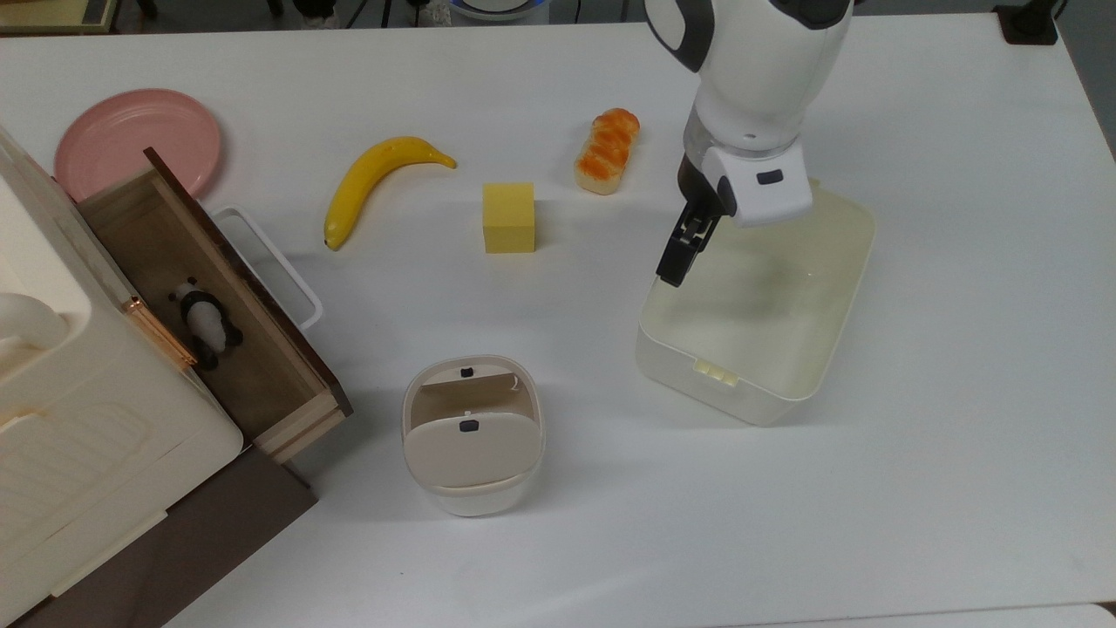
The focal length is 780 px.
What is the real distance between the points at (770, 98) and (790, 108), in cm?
2.2
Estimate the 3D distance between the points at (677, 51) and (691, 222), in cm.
17.2
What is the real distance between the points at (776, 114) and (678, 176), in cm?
14.7
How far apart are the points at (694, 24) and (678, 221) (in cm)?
21.5
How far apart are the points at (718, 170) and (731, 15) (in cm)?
12.7
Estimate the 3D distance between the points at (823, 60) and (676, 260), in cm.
23.9
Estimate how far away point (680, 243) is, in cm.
70.4
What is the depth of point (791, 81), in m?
0.539
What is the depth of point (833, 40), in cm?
52.0
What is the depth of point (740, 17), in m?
0.524
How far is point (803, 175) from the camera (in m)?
0.621
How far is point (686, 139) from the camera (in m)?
0.652
